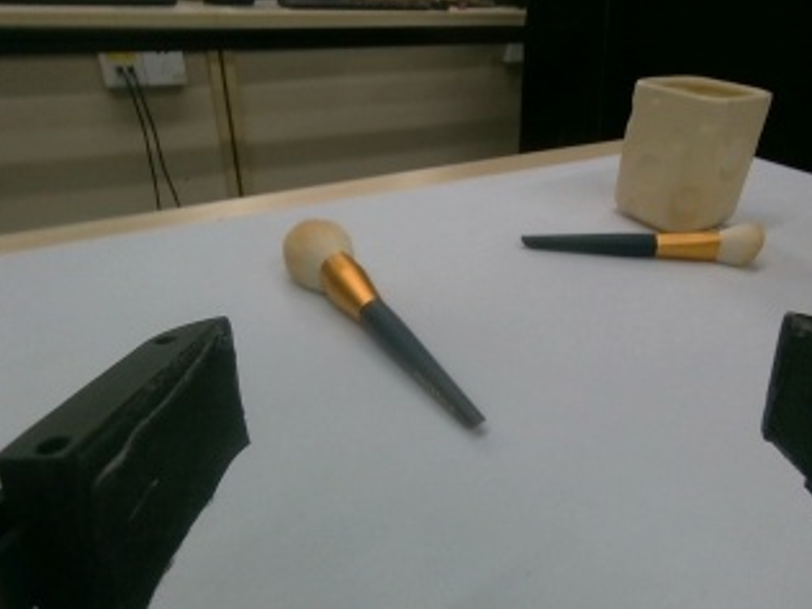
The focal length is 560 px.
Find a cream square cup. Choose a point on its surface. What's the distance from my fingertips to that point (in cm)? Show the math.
Where the fingertips would meet: at (495, 338), depth: about 11.4 cm
Cream square cup: at (697, 114), depth: about 39.9 cm
Forward = object depth - fingertip depth = 39.9 - 11.4 = 28.5 cm
Right of the fingertips: about 16.9 cm
Down from the fingertips: about -14.2 cm
Total distance = sqrt(forward^2 + right^2 + down^2) = sqrt(28.5^2 + 16.9^2 + (-14.2)^2) = 36.0 cm
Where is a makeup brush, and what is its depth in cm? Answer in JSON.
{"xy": [325, 268], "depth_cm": 32.8}
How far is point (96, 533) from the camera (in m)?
0.058
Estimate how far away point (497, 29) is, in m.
1.331
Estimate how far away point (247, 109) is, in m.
1.445
